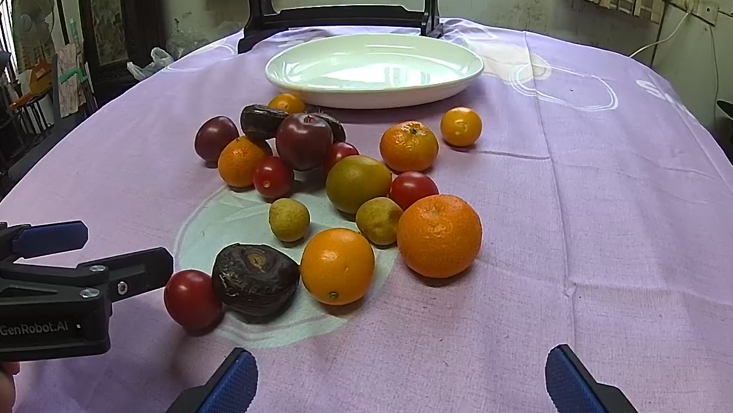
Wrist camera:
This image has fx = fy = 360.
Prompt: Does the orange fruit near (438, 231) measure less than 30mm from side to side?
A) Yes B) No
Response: B) No

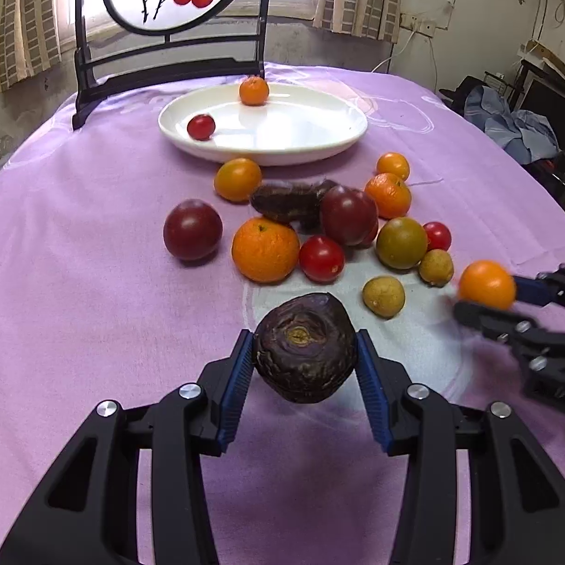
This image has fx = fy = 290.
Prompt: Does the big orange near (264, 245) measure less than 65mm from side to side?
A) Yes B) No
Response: A) Yes

